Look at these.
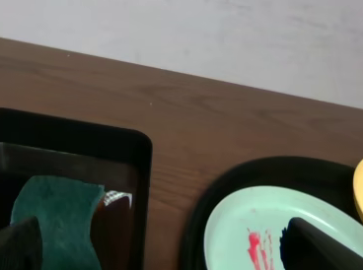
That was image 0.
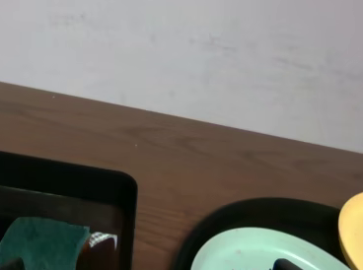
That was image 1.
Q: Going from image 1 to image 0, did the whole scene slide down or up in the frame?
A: up
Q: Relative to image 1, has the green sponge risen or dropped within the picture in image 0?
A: risen
